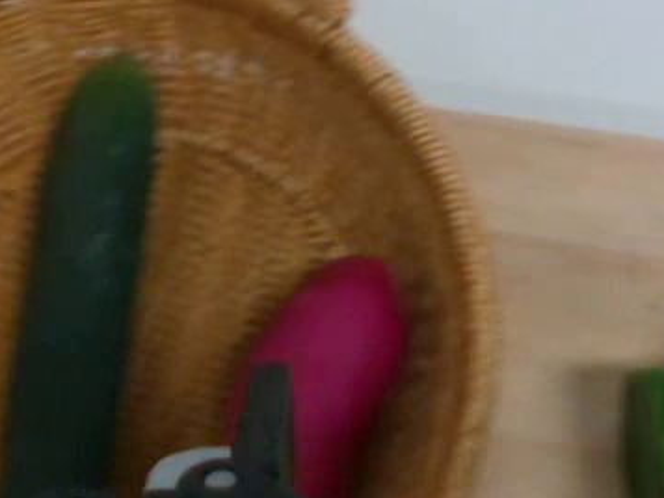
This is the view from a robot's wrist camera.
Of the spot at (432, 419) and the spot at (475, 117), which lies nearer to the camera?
The spot at (432, 419)

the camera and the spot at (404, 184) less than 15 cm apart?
No

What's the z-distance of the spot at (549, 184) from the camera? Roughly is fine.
42 cm

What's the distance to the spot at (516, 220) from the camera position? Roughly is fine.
42 cm

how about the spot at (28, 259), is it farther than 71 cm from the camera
No

